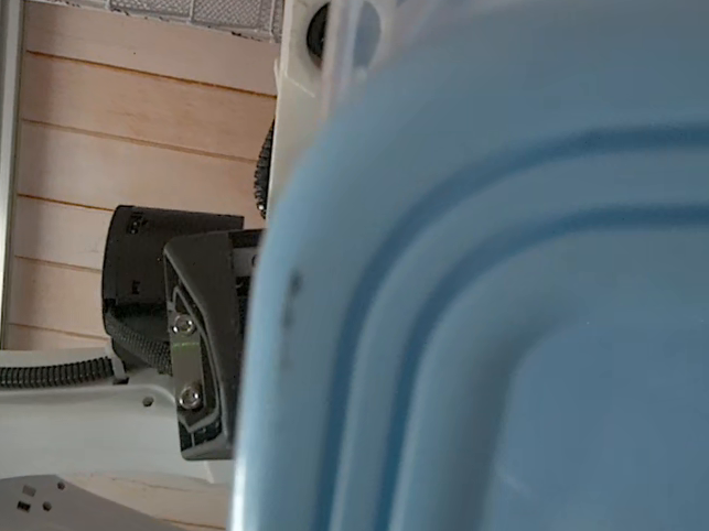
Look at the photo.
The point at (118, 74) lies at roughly 71.5 centimeters from the camera.
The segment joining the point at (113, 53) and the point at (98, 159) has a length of 10.1 centimeters.
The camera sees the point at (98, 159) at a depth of 73.5 centimeters.
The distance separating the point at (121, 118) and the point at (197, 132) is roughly 7.7 centimeters.
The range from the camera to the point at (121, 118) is 72.8 centimeters.
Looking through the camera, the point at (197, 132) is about 74.2 centimeters away.
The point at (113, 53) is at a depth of 70.8 centimeters.
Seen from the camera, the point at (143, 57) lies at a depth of 71.3 centimeters.
